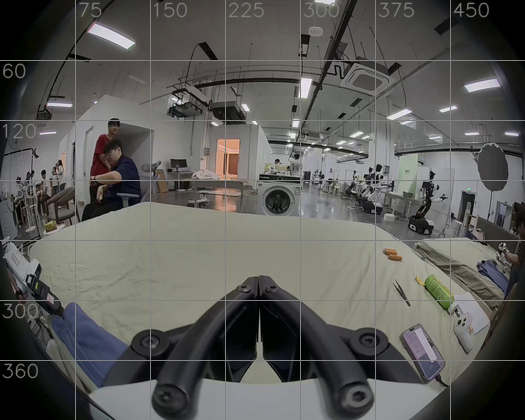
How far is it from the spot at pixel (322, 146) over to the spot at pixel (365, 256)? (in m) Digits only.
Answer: 8.05
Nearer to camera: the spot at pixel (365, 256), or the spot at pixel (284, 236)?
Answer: spot at pixel (365, 256)
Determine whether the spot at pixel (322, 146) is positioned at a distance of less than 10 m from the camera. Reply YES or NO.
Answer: YES
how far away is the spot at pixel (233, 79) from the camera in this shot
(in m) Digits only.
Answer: 3.58
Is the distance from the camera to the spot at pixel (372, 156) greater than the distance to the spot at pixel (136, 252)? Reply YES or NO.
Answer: YES
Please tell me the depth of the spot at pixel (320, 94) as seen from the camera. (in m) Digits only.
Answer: 5.90
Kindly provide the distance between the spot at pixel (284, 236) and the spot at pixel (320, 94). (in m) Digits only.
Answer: 8.22
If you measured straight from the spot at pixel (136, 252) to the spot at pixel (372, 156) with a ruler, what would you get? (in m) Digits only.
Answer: 7.89
